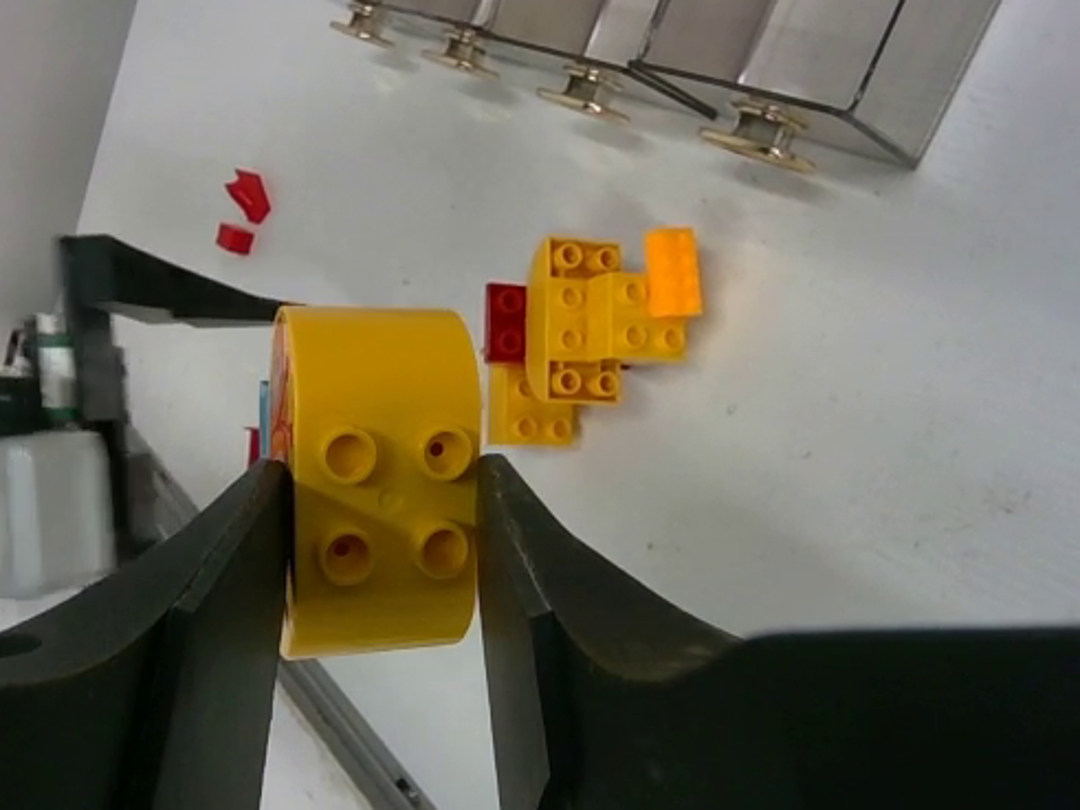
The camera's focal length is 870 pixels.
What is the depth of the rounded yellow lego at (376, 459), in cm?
14.5
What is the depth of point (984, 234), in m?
0.27
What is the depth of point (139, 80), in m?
0.74
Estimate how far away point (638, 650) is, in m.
0.07
